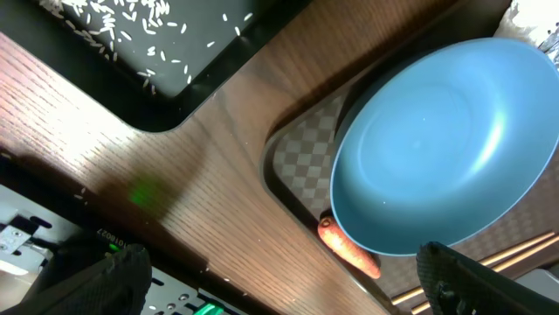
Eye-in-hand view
Need to align with the black tray seen at (154,114): what's my horizontal and vertical correction? In inches, please. Leave out the unit. Positive means right and up. Answer: -3.5, 0.5
if the hand moves 3 in straight ahead, does it still fall short of the small pale blue bowl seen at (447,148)
Reply YES or NO. Answer: YES
Is the gripper going to be short of the black tray seen at (154,114) even after moving 10 in in the direction it points? Reply YES or NO. Answer: NO
Do we move right or left to line up with the small pale blue bowl? Answer: right
